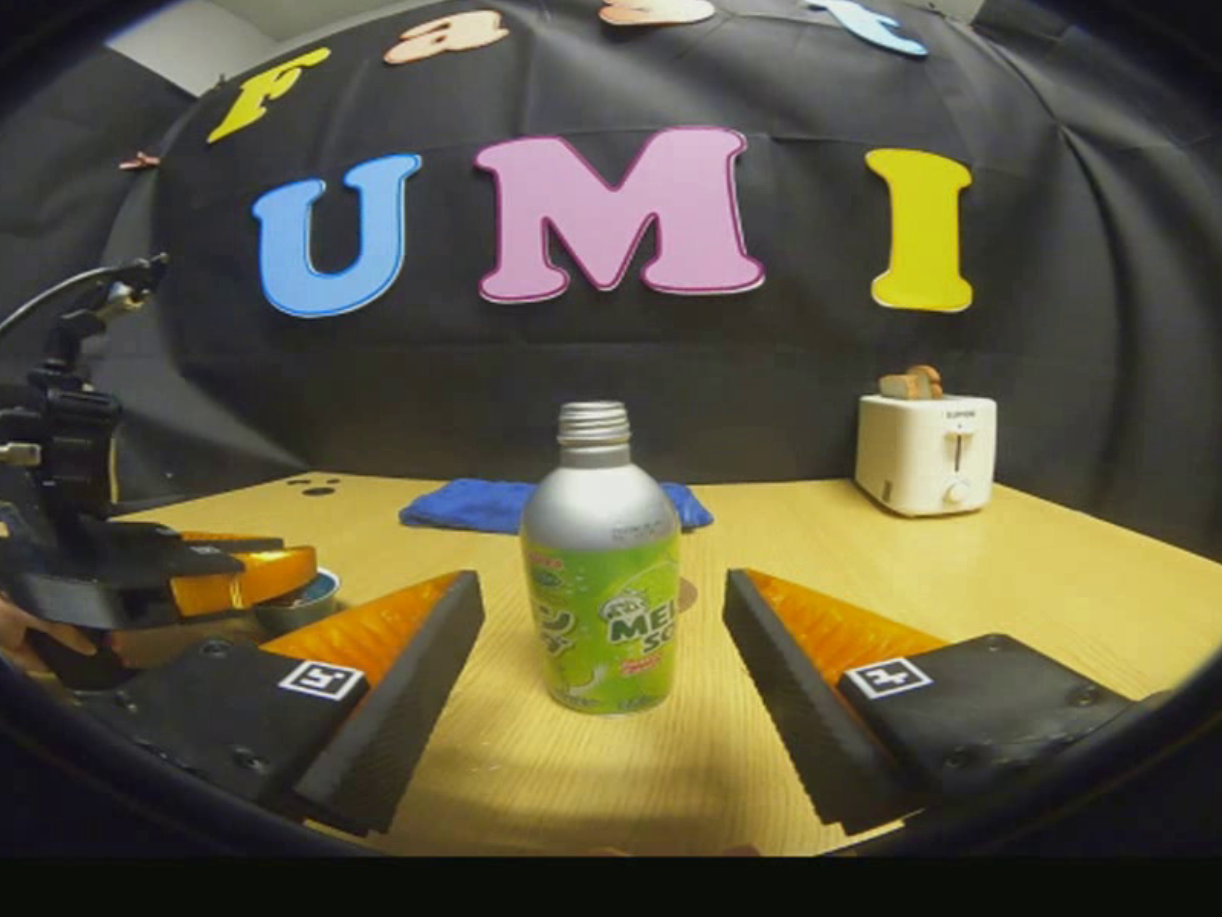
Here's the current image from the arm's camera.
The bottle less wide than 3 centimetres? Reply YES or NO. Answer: NO.
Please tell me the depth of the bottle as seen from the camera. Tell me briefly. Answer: Maybe 16.8 centimetres.
